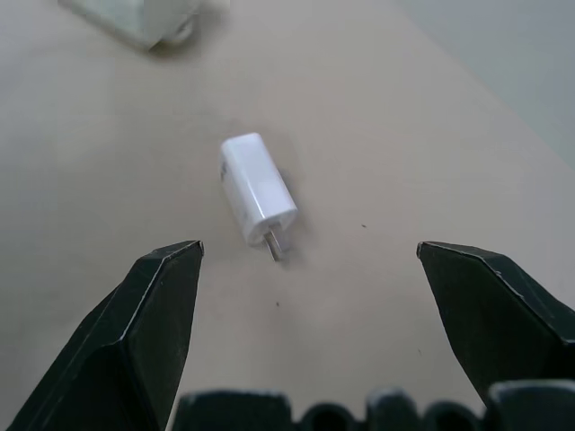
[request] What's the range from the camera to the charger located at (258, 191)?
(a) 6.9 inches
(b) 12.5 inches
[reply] a
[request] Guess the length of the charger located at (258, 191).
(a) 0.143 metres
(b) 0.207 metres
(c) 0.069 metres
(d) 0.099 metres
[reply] c
